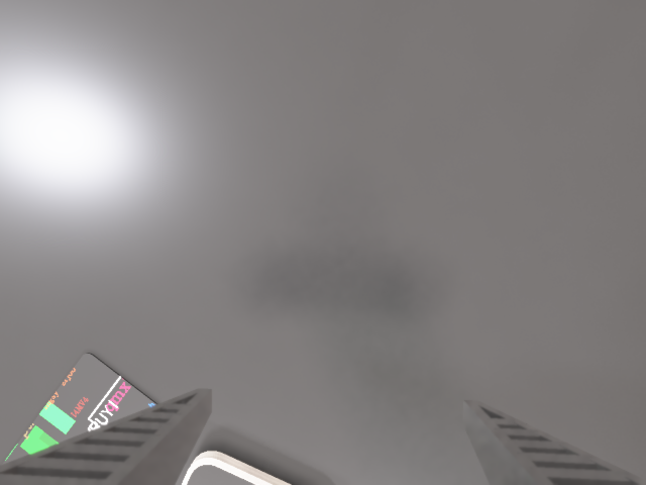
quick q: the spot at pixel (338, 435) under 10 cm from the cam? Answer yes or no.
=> no
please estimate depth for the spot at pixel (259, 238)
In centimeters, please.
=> Estimated at 17.1 cm.
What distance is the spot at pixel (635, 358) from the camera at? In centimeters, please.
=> Its depth is about 16.8 cm.
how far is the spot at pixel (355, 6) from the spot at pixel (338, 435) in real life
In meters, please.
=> 0.179 m
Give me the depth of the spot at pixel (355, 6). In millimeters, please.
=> It's about 161 mm away.
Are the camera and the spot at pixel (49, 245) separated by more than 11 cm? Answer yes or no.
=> yes
